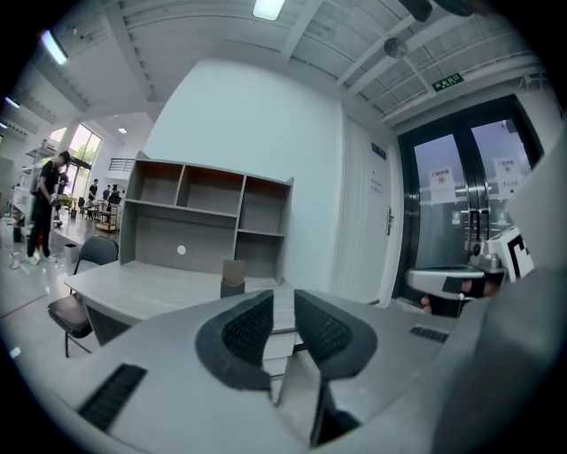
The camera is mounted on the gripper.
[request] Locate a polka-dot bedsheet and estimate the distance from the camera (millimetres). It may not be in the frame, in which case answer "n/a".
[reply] n/a
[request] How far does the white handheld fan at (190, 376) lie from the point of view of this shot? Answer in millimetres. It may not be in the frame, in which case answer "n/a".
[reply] n/a
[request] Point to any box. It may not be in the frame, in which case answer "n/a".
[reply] (233, 277)
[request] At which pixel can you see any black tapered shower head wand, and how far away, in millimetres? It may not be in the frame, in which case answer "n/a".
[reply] n/a
